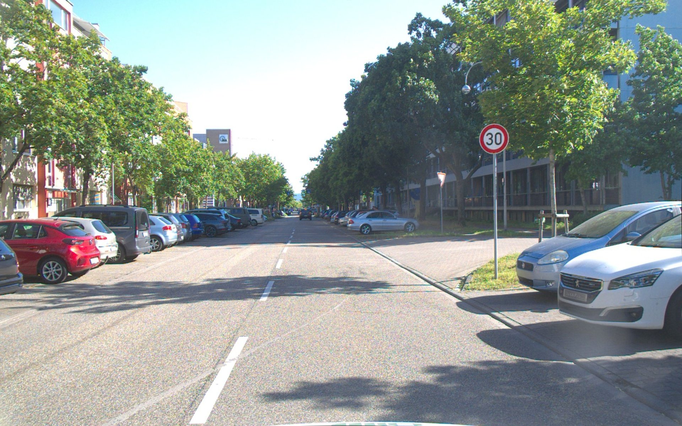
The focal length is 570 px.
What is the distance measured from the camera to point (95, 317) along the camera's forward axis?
9056mm

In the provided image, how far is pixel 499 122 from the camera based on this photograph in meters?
13.5

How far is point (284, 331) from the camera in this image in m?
7.51

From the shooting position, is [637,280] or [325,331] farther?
[325,331]

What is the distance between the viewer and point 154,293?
11615mm

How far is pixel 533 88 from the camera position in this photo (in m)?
12.8

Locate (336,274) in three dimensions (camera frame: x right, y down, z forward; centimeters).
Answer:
(-27, 157, 1452)

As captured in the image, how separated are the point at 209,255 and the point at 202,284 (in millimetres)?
8765

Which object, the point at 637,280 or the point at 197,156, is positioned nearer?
the point at 637,280

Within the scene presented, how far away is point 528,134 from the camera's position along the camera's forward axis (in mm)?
13769

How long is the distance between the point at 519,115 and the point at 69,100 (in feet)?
63.7

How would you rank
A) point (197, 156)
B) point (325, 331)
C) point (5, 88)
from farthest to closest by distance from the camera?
point (197, 156) > point (5, 88) > point (325, 331)

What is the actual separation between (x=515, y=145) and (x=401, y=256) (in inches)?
273

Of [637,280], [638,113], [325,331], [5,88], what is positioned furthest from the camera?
[638,113]

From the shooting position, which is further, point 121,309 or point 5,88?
point 5,88

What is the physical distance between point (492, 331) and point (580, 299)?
1.17m

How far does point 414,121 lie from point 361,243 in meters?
10.9

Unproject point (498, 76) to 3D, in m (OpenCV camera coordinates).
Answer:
(3.66, -3.04, 13.76)

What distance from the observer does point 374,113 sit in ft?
103

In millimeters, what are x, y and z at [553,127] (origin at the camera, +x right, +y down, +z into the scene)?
(4866, -1851, 13502)

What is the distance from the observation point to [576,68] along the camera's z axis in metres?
13.0

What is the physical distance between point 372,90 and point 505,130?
71.3 ft

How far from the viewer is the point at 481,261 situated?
1597cm
